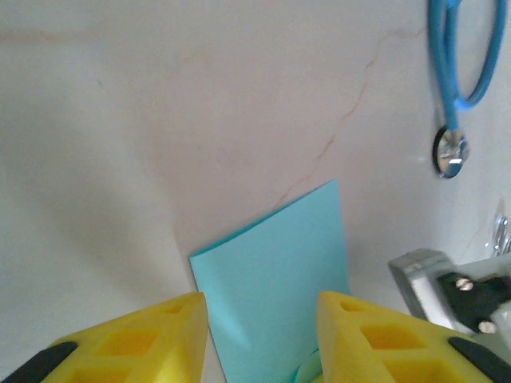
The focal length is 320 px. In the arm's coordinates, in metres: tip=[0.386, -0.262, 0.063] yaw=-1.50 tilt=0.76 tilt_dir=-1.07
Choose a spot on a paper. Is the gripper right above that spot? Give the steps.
Paper: pixel (275, 263)
Spot straight below the gripper: (186, 263)
Gap right in the picture ~ 0.049 m
Gap up in the picture ~ -0.013 m
Picture right, in the arm's axes = (cos(yaw), sin(yaw)) = (cos(-1.50), sin(-1.50)) = (0.071, -0.997)
Picture up, in the arm's axes = (-sin(yaw), cos(yaw)) = (0.997, 0.071)
Move = gap right * picture right + gap up * picture up = 0.049 * (0.071, -0.997) + (-0.013) * (0.997, 0.071) = (-0.009, -0.050) m
Goal = tip + move = (0.386, -0.262) + (-0.009, -0.050) = (0.377, -0.312) m
Distance to move = sqrt((-0.009)**2 + (-0.050)**2) = 0.051 m
Lined up (within 0.02 m)? 0.051 >= 0.02, so no
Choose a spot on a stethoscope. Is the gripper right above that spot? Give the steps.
Stethoscope: pixel (450, 152)
Spot straight below the gripper: (186, 263)
Gap right in the picture ~ 0.233 m
Gap up in the picture ~ 0.039 m
Picture right, in the arm's axes = (cos(yaw), sin(yaw)) = (cos(-1.50), sin(-1.50)) = (0.071, -0.997)
Picture up, in the arm's axes = (-sin(yaw), cos(yaw)) = (0.997, 0.071)
Move = gap right * picture right + gap up * picture up = 0.233 * (0.071, -0.997) + 0.039 * (0.997, 0.071) = (0.055, -0.230) m
Goal = tip + move = (0.386, -0.262) + (0.055, -0.230) = (0.441, -0.492) m
Distance to move = sqrt(0.055**2 + (-0.230)**2) = 0.236 m
Lined up (within 0.02 m)? 0.236 >= 0.02, so no
